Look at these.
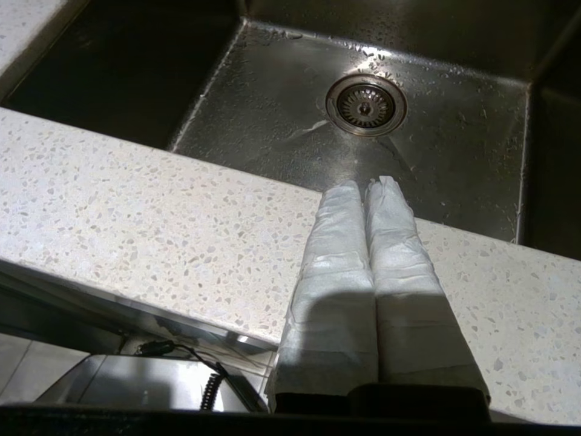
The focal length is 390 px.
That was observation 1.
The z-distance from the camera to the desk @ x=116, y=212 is 24.6 cm.
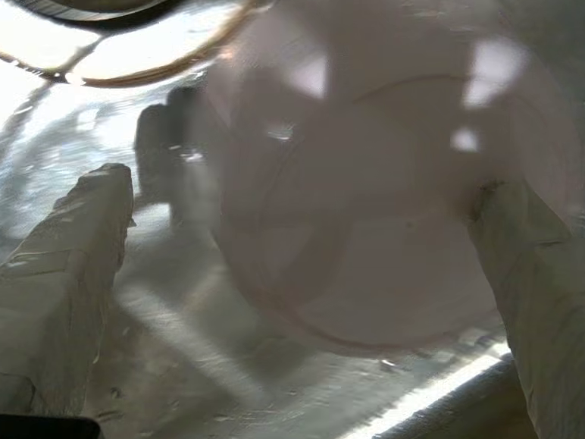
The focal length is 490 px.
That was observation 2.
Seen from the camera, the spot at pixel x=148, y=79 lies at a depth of 16.3 cm.
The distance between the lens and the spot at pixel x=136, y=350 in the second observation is 19.8 cm.
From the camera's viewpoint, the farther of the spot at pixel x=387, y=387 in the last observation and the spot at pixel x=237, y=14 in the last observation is the spot at pixel x=387, y=387 in the last observation.
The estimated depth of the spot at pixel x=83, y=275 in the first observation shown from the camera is 22.8 cm.
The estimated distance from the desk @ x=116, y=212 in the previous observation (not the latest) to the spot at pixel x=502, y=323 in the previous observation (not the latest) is 23.8 cm.
